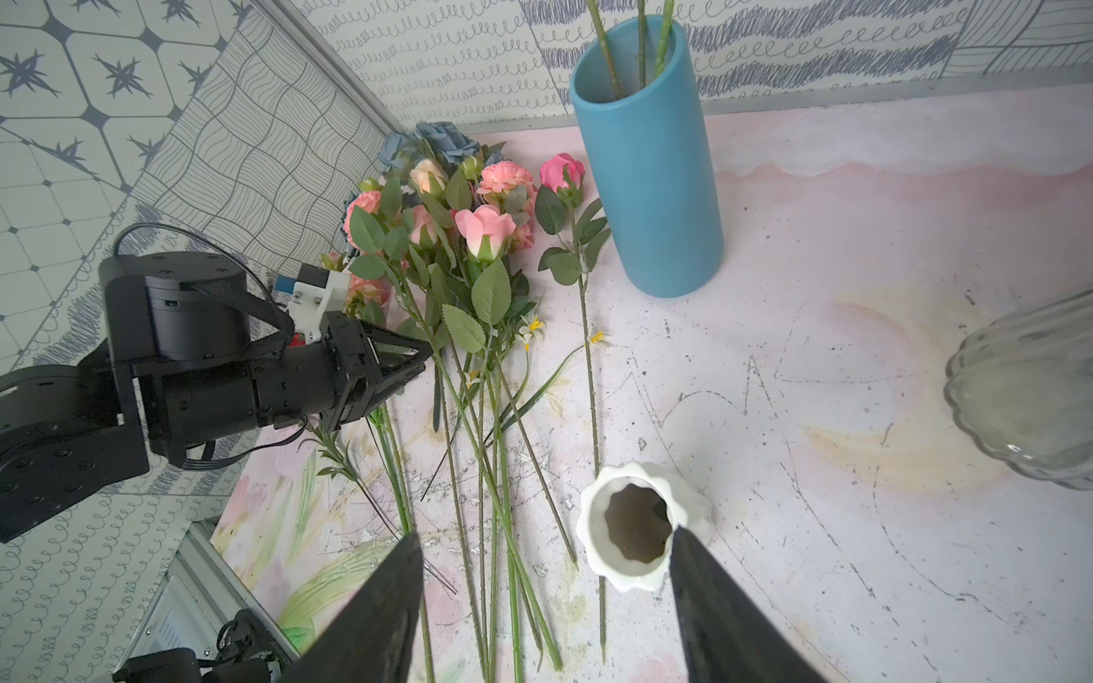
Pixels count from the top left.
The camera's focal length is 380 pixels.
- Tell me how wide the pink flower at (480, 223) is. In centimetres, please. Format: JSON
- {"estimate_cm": 5.4}
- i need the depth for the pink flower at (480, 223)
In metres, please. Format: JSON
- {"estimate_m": 0.408}
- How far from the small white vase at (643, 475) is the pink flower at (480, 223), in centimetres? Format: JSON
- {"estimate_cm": 30.6}
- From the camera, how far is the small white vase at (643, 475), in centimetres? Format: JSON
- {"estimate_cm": 18.2}
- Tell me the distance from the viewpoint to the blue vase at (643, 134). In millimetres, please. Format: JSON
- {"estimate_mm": 232}
